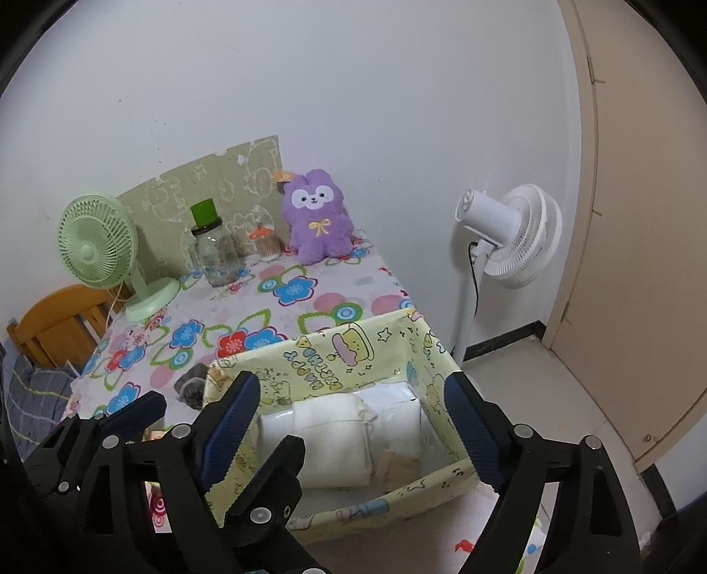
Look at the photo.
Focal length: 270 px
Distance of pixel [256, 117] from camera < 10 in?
no
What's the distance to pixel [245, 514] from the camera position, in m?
I'd say 0.06 m.
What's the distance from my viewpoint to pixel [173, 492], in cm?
It's about 5 cm away.
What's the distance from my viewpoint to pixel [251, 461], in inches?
The depth is 8 in.
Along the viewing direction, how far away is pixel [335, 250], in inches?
About 22 in.
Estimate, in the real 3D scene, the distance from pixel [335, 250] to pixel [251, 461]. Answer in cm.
About 44 cm.
